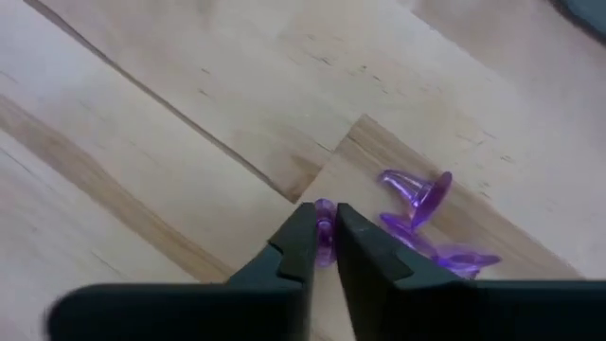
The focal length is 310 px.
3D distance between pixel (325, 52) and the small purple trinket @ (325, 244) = 7.3 cm
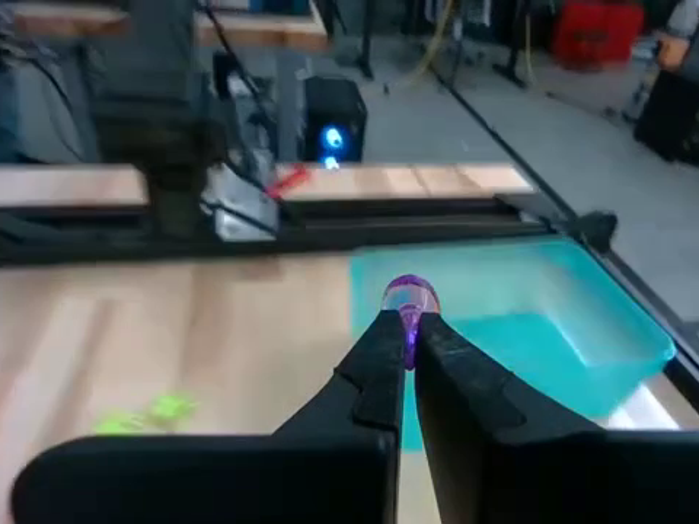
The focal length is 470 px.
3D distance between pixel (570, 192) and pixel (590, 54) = 288.3 cm
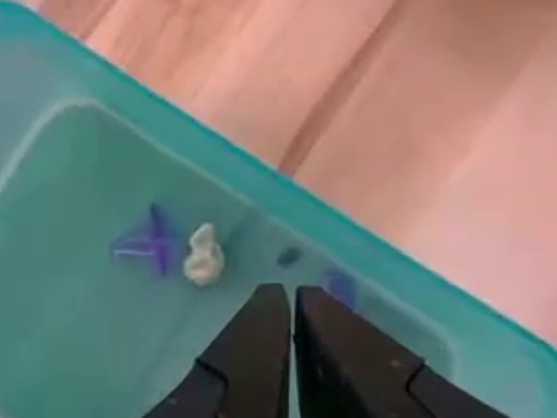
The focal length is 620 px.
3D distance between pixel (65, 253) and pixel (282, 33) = 10.8 cm
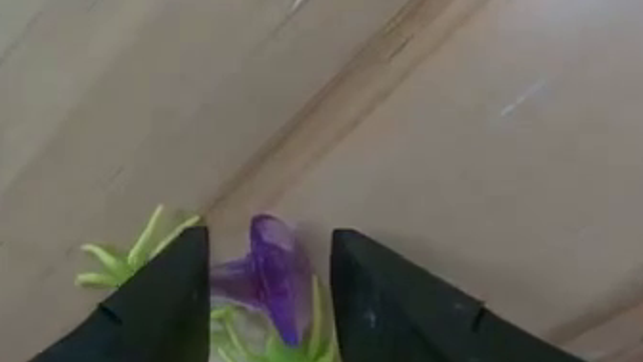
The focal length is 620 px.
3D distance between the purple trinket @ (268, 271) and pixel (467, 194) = 3.7 cm
